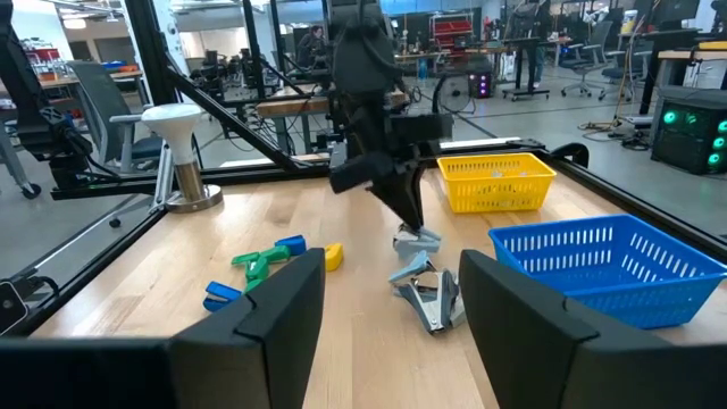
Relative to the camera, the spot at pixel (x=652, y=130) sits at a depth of 3087 millimetres.
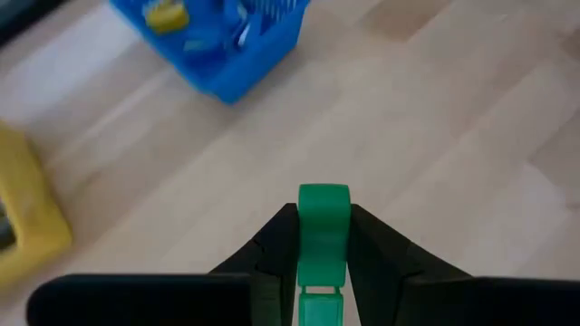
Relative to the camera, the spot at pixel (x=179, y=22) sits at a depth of 285 millimetres.
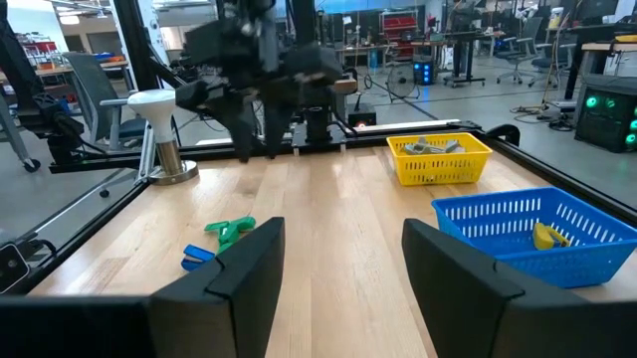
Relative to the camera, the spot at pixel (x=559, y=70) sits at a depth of 3793 millimetres.
